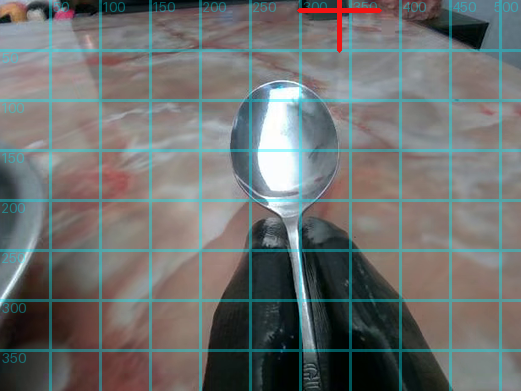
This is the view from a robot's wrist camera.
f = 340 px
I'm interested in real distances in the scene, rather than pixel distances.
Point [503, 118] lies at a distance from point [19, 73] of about 18.6 inches.
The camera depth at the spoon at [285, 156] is 4.8 inches.
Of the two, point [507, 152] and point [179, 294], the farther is point [507, 152].
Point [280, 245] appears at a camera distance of 3.1 inches.
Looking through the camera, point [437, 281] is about 5.4 inches away.
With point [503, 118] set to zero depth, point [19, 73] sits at 5.5 inches.
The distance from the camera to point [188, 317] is 5.0 inches.
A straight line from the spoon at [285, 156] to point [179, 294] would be 2.7 inches long.
